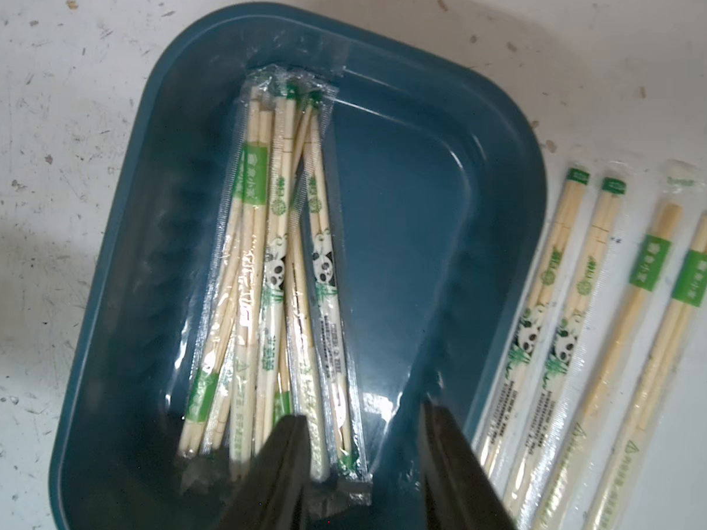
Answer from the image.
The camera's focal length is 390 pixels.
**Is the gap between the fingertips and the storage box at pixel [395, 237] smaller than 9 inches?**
yes

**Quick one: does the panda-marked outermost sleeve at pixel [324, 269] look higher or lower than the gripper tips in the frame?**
higher

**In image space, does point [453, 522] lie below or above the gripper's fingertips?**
below

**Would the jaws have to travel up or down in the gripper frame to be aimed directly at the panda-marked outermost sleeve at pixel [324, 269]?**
down

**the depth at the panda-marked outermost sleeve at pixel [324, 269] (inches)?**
8.5 inches

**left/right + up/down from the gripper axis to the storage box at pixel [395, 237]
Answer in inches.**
right 0.8 inches / down 0.8 inches

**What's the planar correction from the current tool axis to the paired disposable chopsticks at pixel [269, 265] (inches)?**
left 1.9 inches / down 1.1 inches

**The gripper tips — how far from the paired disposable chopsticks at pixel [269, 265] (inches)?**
4.9 inches

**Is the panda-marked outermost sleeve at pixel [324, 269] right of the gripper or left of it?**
left

